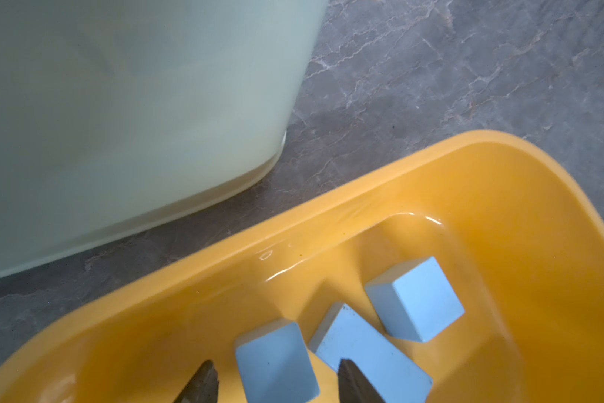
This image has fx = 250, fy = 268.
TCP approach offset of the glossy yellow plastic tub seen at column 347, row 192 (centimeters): 2.2
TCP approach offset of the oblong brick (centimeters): 2.0
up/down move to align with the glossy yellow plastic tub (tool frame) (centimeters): up: 5.7
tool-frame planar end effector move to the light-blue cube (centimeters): left: 0.1, down: 1.2
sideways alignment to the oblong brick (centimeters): right: 4.7
